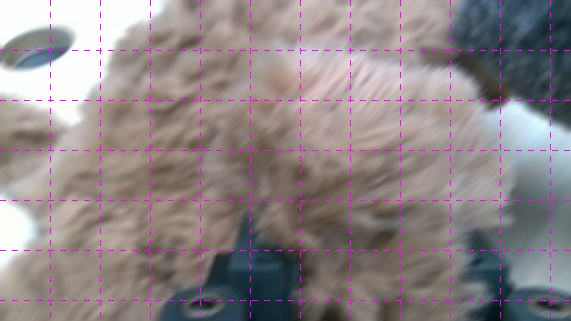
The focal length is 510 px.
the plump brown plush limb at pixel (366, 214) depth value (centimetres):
8
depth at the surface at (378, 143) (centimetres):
9
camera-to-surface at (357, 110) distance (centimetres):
9
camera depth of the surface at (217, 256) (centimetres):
9
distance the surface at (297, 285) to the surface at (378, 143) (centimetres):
3
